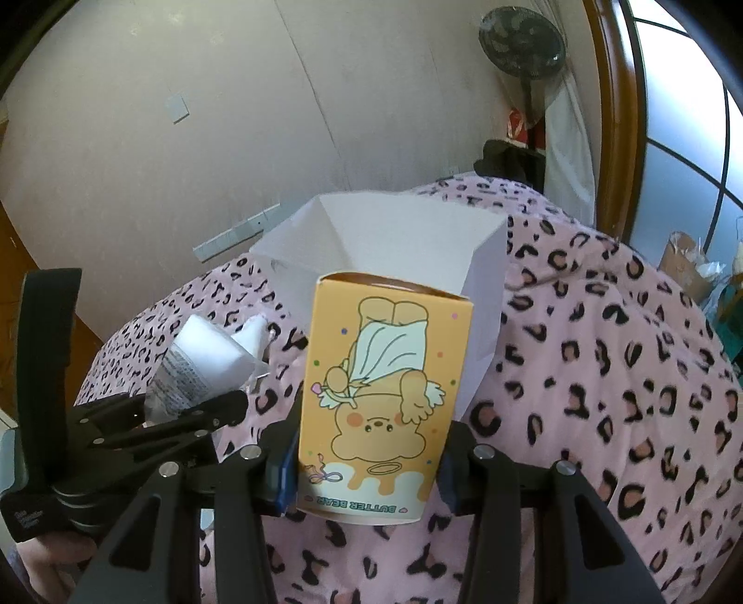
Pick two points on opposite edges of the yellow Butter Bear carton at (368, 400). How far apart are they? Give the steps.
True size ~ 4.7 cm
Opposite edges: (303, 390), (453, 413)
Apparent size = sqrt((453 - 303)**2 + (413 - 390)**2) = 152 px
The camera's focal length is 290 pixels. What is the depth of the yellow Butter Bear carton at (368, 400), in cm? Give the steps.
Distance = focal length * true size / apparent size = 290 * 4.7 / 152 = 9.0 cm
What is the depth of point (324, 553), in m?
0.210
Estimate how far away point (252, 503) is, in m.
0.058
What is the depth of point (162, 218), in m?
1.056
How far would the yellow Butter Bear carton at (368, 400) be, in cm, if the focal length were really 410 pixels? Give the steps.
Distance = focal length * true size / apparent size = 410 * 4.7 / 152 = 12.7 cm
